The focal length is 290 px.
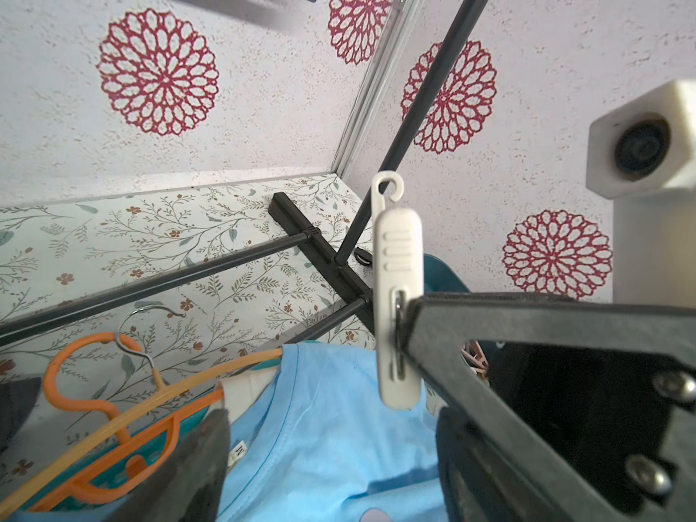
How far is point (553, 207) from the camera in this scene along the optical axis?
554 millimetres

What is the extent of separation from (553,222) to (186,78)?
0.675 meters

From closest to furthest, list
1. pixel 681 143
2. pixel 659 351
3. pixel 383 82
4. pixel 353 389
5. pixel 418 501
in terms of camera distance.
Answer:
1. pixel 659 351
2. pixel 681 143
3. pixel 418 501
4. pixel 353 389
5. pixel 383 82

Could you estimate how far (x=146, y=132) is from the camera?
1.499 ft

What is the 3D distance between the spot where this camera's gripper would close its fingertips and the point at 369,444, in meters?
0.177

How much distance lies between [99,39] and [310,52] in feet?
1.069

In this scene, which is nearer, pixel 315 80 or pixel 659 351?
pixel 659 351

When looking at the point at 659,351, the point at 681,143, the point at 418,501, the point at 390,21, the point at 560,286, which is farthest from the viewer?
the point at 390,21

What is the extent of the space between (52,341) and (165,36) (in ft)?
1.273

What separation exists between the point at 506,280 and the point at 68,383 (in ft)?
2.365

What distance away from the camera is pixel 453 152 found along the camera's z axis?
654mm

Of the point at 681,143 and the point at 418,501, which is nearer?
the point at 681,143

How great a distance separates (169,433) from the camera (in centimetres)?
20.3

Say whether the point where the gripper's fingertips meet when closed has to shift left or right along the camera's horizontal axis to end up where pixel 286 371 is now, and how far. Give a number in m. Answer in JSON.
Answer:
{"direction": "left", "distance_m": 0.052}

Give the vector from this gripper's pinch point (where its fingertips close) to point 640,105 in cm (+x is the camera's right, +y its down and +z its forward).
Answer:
(10.1, -9.9, 0.5)

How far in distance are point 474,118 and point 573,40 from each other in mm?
175

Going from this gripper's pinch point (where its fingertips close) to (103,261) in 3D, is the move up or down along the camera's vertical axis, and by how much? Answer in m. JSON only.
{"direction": "up", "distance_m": 0.049}

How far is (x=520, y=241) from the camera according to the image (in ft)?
1.989

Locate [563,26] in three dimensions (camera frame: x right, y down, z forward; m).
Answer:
(0.349, -0.357, 0.482)

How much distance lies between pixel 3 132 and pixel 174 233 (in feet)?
0.721

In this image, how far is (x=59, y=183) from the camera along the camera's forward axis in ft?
1.382

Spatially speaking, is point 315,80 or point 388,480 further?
point 315,80

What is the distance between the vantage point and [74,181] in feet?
1.422

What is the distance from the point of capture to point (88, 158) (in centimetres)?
42.9

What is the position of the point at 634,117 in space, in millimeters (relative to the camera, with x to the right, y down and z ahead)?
(98, -46, 103)

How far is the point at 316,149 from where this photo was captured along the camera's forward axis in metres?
0.723

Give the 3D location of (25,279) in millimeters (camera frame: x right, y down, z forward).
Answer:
(-378, 21, 330)
